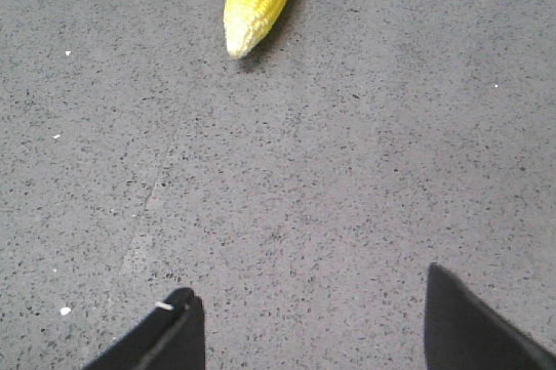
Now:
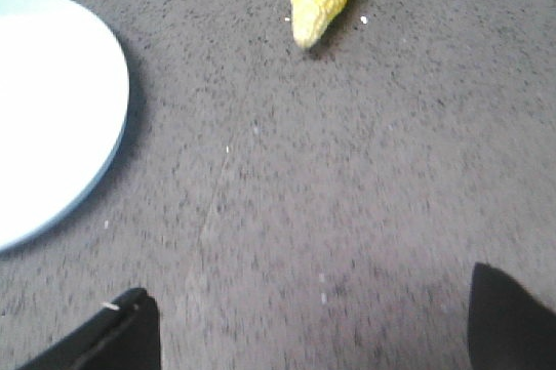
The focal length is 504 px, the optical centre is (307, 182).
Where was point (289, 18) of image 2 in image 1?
[225, 45]
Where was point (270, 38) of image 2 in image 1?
[208, 59]
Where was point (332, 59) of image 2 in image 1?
[263, 72]
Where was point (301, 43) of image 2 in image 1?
[233, 53]
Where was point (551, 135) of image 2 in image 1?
[449, 113]
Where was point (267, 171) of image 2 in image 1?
[207, 153]
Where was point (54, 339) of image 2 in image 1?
[1, 299]
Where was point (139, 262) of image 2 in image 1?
[88, 230]
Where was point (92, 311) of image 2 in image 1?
[40, 273]
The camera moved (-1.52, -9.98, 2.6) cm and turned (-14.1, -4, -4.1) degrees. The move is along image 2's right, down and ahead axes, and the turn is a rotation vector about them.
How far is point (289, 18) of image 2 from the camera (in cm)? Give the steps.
In image 1: (225, 45)
Lens distortion: small
With the camera's turn undone = (225, 45) rotated by (14.1, 4, 4.1) degrees = (270, -104)
Shift in y = -104 - 18 = -122 px
Pixels from centre = -104 - 182 = -286 px
Depth = (focal length * move down - pixels from centre * move ahead) / shift = (504 * (-9.98) - (-286) * 2.6) / (-122) = (-5029.92 - (-743.6)) / (-122) = -4286.32 / (-122) = 35.1 cm
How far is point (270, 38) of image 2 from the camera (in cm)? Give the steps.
In image 1: (208, 59)
Lens distortion: small
With the camera's turn undone = (208, 59) rotated by (14.1, 4, 4.1) degrees = (251, -88)
Shift in y = -88 - 38 = -126 px
Pixels from centre = -88 - 182 = -270 px
Depth = (focal length * move down - pixels from centre * move ahead) / shift = (504 * (-9.98) - (-270) * 2.6) / (-126) = (-5029.92 - (-702)) / (-126) = -4327.92 / (-126) = 34.3 cm
